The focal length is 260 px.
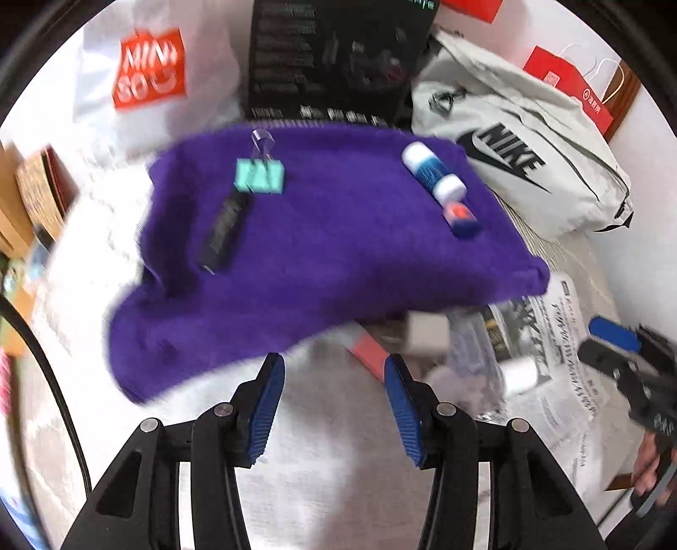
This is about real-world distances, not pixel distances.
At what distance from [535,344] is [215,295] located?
294 mm

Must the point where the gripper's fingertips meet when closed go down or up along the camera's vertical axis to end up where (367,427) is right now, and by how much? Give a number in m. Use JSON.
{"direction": "down", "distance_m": 0.051}

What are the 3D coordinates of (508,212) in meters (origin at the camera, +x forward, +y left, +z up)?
(0.299, -0.251, 0.117)

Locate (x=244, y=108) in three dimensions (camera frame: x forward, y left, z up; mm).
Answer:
(269, 122, 250)

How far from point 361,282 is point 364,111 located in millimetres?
266

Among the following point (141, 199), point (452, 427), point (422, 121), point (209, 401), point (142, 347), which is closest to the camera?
point (452, 427)

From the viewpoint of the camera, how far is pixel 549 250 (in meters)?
0.286

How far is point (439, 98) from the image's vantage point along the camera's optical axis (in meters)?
0.260

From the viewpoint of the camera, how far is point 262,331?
0.138 metres

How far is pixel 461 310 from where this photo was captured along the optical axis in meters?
0.202

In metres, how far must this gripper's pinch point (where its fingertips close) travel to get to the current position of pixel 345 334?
0.047

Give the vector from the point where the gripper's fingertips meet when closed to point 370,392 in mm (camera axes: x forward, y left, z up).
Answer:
(32, -24, -31)

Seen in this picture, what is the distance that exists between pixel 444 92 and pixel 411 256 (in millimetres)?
264

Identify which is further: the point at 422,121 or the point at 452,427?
the point at 422,121

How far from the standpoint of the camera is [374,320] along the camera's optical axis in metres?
0.170

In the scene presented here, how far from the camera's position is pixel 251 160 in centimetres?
20.5

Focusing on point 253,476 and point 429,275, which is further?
point 429,275

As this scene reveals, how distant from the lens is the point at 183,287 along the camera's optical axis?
161 millimetres

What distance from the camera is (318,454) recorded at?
0.452 ft

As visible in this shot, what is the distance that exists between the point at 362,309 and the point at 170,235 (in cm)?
15.1

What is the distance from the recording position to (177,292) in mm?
152

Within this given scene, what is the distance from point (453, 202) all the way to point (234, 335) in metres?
0.244

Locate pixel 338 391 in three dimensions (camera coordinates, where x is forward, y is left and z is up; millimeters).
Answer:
(160, -2, -63)

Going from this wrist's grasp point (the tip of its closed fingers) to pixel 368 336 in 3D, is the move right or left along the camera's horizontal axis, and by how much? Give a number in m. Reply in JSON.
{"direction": "right", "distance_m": 0.022}

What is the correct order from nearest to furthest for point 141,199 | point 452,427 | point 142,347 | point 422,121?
1. point 452,427
2. point 142,347
3. point 141,199
4. point 422,121

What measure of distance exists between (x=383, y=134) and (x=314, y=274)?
0.640ft

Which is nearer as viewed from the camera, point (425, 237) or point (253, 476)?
point (253, 476)
